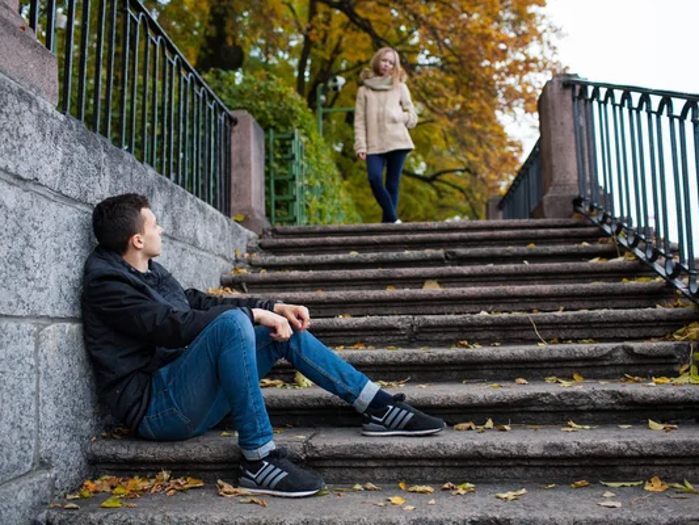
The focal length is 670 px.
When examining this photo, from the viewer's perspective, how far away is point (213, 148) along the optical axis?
219 inches

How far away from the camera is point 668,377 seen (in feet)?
10.8

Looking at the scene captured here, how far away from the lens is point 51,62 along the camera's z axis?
257 cm

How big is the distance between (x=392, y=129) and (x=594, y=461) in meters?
4.66

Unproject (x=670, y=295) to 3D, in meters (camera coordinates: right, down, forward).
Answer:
(1.94, 0.20, 4.04)

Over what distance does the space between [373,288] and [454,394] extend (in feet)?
6.18

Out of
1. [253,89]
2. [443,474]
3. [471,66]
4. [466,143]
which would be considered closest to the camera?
[443,474]

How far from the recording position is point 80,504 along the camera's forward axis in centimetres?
243

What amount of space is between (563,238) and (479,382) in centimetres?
249

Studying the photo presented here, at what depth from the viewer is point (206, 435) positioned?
287 centimetres

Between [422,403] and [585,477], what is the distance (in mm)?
747

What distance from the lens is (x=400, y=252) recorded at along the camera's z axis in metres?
5.16

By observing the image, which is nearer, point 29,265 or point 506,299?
point 29,265

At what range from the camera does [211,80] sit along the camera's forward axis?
7.99 metres

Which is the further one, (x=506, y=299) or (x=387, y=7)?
(x=387, y=7)

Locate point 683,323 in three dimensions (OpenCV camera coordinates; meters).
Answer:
(1.84, 0.33, 3.67)

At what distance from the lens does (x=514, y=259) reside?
16.6 ft

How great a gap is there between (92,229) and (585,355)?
93.8 inches

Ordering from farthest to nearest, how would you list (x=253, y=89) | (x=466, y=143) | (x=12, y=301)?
1. (x=466, y=143)
2. (x=253, y=89)
3. (x=12, y=301)

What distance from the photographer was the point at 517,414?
2969mm

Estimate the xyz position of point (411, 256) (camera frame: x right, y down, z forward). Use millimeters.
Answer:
(469, -45, 5105)

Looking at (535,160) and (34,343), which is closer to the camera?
(34,343)

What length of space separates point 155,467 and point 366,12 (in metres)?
10.4
